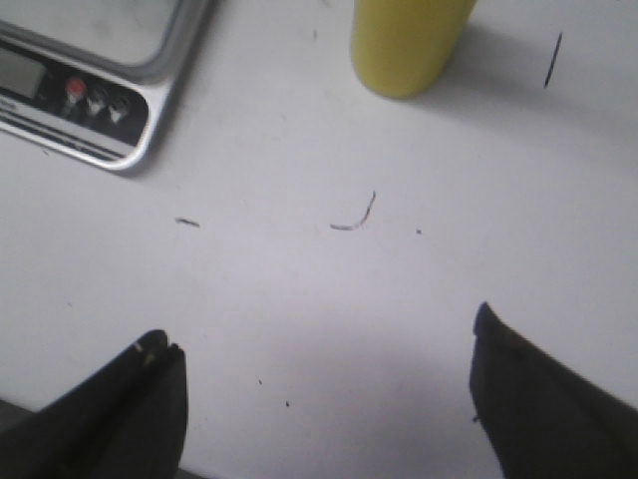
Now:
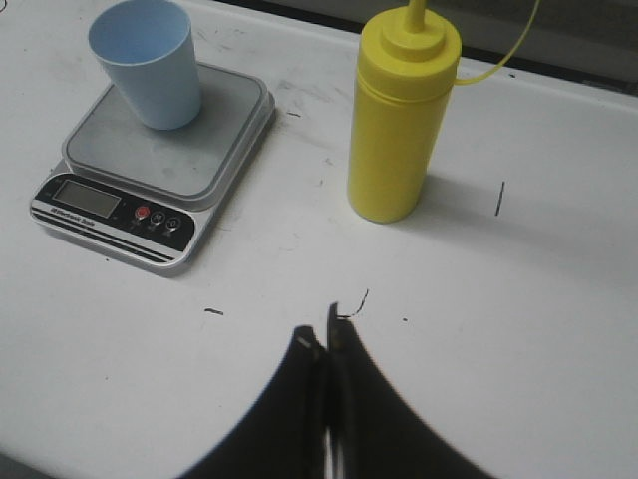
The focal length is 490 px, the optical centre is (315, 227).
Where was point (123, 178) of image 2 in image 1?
[41, 39]
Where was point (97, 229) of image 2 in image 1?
[21, 114]
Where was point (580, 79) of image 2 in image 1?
out of view
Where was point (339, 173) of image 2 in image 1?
[341, 22]
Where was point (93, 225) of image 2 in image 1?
[15, 108]
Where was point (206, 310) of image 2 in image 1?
[178, 221]
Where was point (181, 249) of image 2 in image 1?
[134, 143]
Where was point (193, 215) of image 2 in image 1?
[144, 91]
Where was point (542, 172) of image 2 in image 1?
[614, 20]
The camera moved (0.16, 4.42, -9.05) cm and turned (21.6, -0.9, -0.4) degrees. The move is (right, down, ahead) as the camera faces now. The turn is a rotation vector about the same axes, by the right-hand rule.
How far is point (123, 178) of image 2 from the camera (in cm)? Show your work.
Same point in image 1: (41, 39)
Lens distortion: small
With the camera's turn undone = (41, 39) rotated by (-21.6, 0.9, 0.4) degrees = (69, 231)
Shift in x = 69 - 123 = -54 px
Pixels from centre = 69 - 315 = -246 px
Depth = (focal length · move right - pixels from centre · move ahead) / shift = (490 · 0.16 - (-246) · (-9.05)) / (-54) = (78.4 - 2226.3) / (-54) = -2147.9 / (-54) = 39.8 cm
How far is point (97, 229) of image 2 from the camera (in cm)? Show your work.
Same point in image 1: (21, 114)
Lens distortion: small
With the camera's turn undone = (21, 114) rotated by (-21.6, 0.9, 0.4) degrees = (36, 299)
Shift in y = 299 - 229 = 70 px
Pixels from centre = 299 - 227 = 72 px
Depth = (focal length · move down - pixels from centre · move ahead) / shift = (490 · 4.42 - 72 · (-9.05)) / 70 = (2165.8 - (-651.6)) / 70 = 2817.4 / 70 = 40.2 cm
